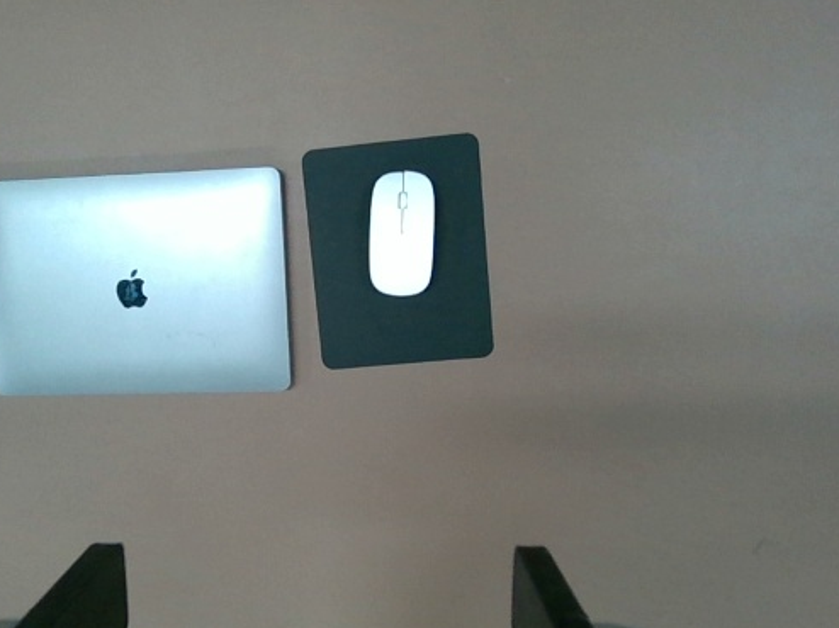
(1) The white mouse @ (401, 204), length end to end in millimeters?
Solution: It's about 113 millimetres long.
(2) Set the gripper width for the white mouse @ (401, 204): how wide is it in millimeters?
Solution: 59 millimetres or so.
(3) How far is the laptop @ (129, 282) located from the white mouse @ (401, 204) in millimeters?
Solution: Somewhere around 271 millimetres.
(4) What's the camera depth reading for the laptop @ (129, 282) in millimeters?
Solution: Depth: 635 millimetres.
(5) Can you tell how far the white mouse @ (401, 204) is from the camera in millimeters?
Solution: The depth is 599 millimetres.
